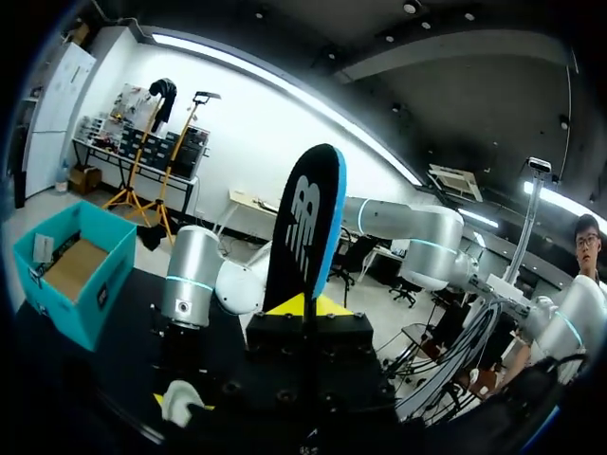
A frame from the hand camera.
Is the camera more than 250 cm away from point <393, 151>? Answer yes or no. Yes.
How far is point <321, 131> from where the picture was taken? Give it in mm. I'd say 3124 mm.
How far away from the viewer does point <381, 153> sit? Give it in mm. It's about 3472 mm away.
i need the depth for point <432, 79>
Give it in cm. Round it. The depth is 177 cm.
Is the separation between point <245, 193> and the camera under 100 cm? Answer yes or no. No.
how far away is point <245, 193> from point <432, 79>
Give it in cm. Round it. approx 324 cm
